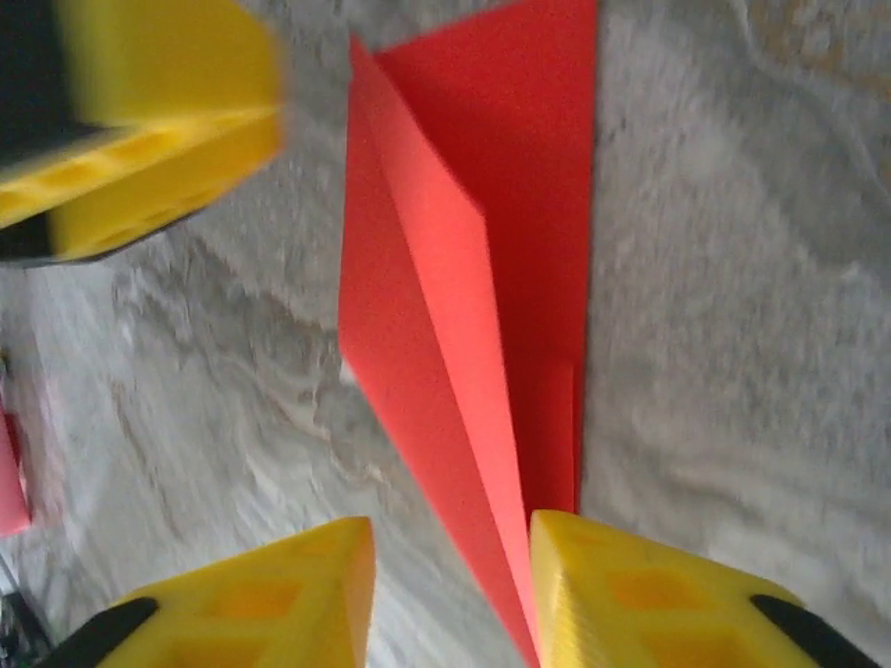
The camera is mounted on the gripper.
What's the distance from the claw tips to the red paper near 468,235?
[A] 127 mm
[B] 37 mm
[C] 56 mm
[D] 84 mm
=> D
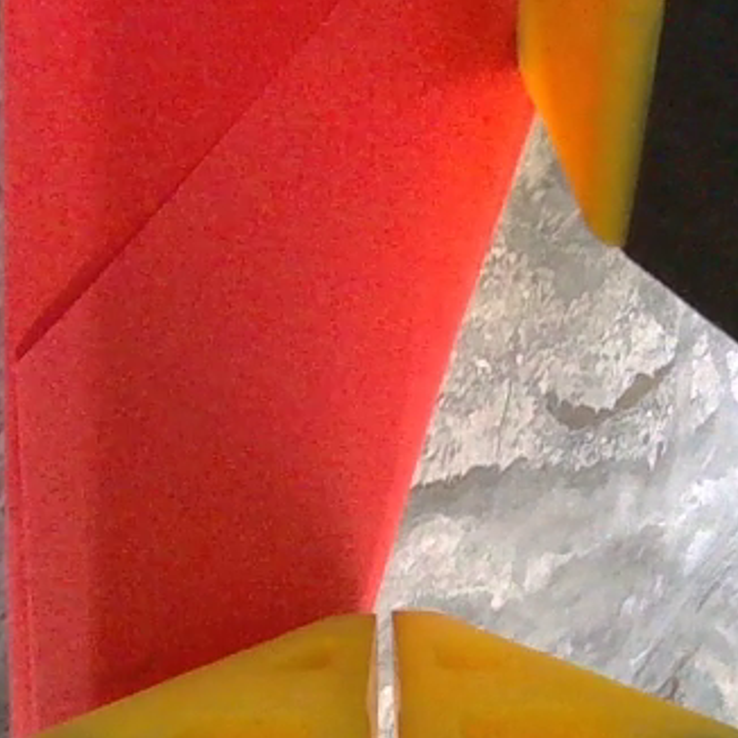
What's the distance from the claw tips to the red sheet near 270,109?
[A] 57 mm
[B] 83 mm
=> A
